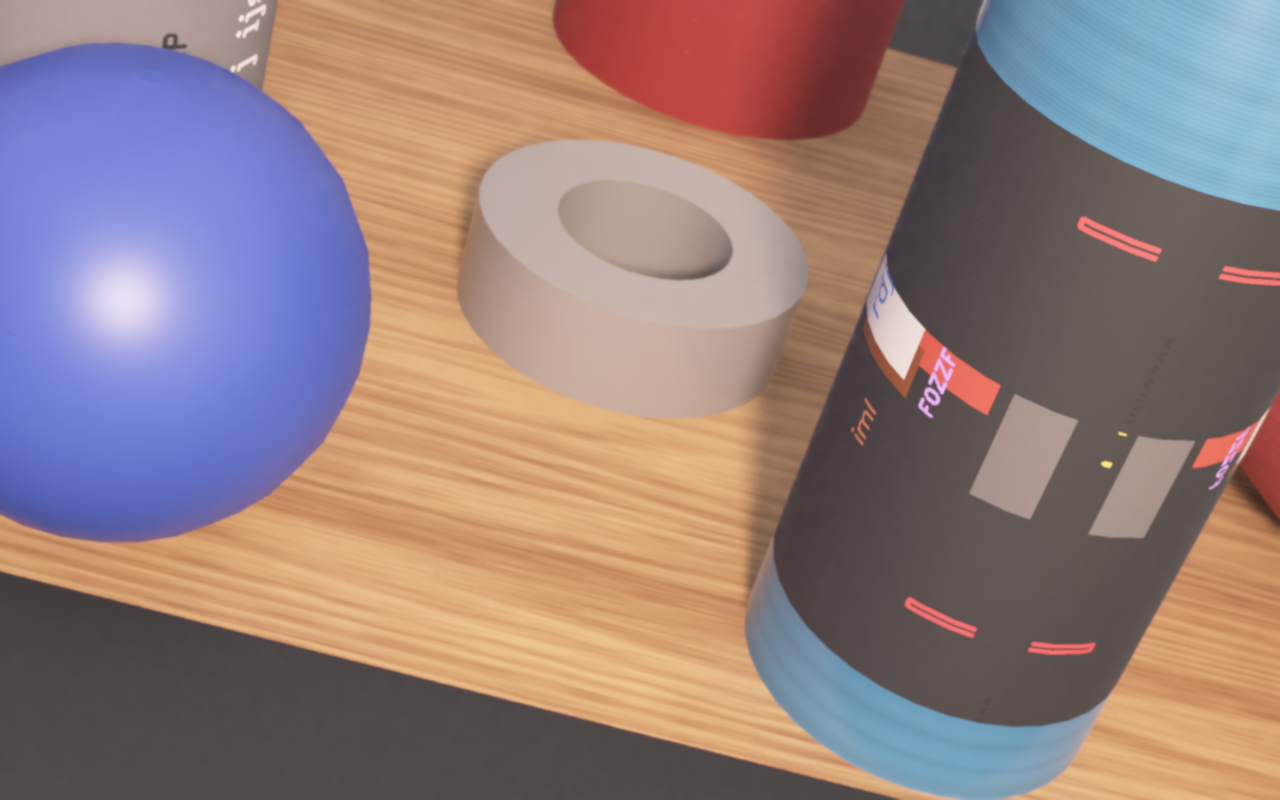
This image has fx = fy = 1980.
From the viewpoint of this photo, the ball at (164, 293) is 237 mm away.
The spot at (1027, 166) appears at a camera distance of 234 mm.
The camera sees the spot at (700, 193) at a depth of 365 mm.
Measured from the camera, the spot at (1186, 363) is 238 mm away.
